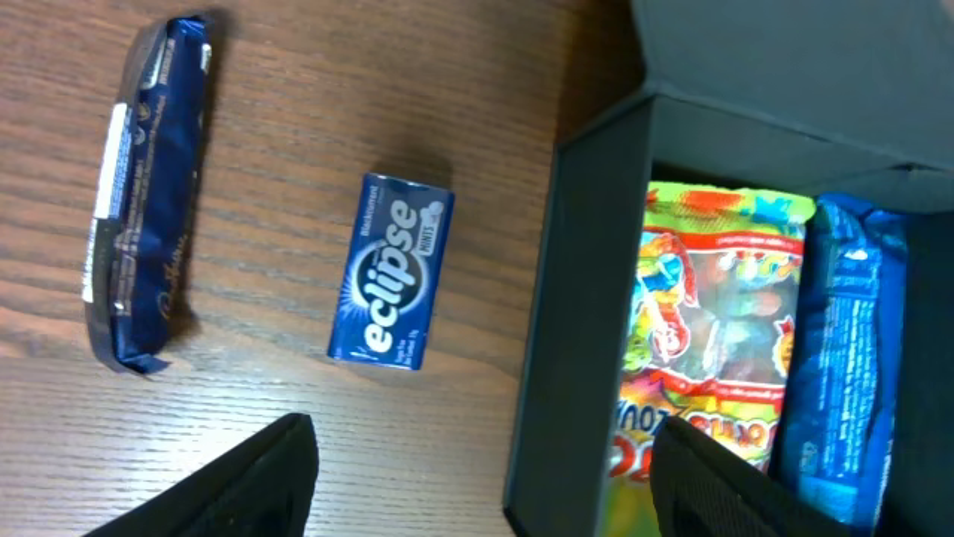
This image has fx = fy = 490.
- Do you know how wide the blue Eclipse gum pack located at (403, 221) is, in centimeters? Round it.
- 4 cm
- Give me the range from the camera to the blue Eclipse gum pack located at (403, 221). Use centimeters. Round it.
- 20 cm
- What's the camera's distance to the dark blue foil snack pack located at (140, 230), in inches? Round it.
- 7 in
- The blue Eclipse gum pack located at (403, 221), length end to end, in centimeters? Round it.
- 8 cm
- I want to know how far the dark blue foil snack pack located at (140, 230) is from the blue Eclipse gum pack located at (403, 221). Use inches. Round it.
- 4 in
